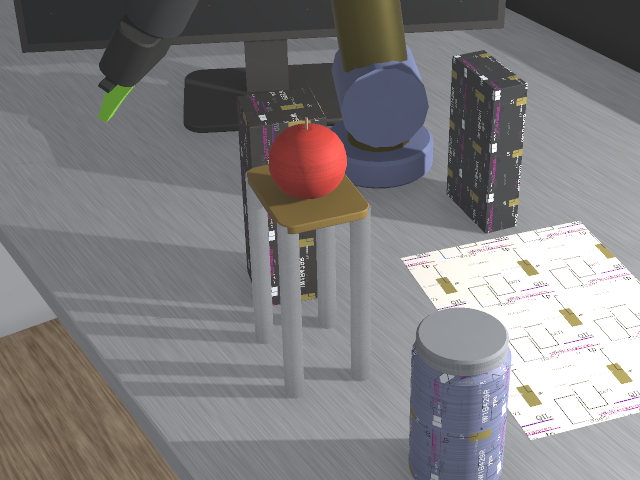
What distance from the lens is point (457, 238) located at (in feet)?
4.256

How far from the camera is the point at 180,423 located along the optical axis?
1.058 meters

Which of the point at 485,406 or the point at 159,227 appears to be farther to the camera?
the point at 159,227

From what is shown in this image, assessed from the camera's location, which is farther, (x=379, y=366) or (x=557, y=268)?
(x=557, y=268)

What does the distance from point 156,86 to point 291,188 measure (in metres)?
0.683

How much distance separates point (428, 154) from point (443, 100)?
197mm

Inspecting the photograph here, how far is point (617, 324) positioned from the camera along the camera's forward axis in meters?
1.164

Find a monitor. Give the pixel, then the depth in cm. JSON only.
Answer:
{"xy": [240, 25], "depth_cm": 152.2}

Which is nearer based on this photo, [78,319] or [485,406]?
[485,406]

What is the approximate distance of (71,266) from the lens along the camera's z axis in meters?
1.267

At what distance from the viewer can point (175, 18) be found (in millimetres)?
1235

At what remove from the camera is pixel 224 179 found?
1413 mm

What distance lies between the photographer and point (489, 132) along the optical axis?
1.240 meters

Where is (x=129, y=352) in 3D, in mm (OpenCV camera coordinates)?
(-180, 106, 1143)

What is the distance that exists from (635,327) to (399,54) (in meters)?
0.401

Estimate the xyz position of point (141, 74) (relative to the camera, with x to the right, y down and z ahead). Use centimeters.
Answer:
(-18.9, -17.5, 128.0)

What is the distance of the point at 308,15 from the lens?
59.92 inches

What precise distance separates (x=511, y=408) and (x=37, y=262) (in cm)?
52.6
